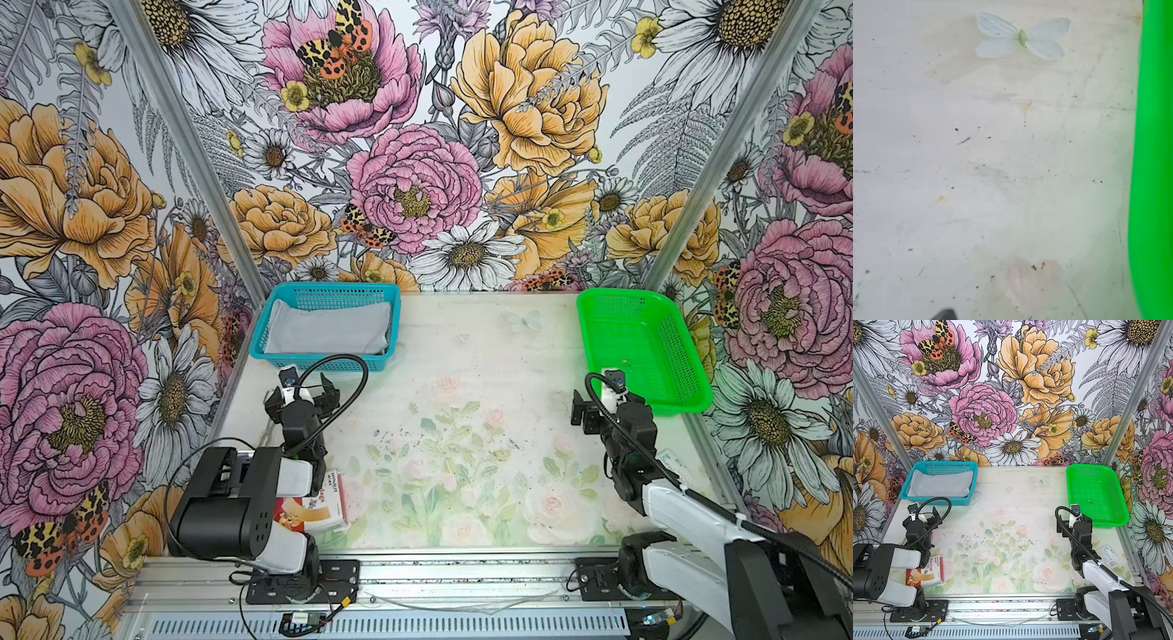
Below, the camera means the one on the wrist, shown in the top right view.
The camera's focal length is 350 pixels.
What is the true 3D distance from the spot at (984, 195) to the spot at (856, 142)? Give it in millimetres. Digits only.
111
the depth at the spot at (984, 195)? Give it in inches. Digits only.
10.6
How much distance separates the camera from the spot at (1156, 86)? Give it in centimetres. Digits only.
17.9
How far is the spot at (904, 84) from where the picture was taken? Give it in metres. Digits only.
0.355
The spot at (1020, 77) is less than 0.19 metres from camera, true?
No
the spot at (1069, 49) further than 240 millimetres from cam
Yes
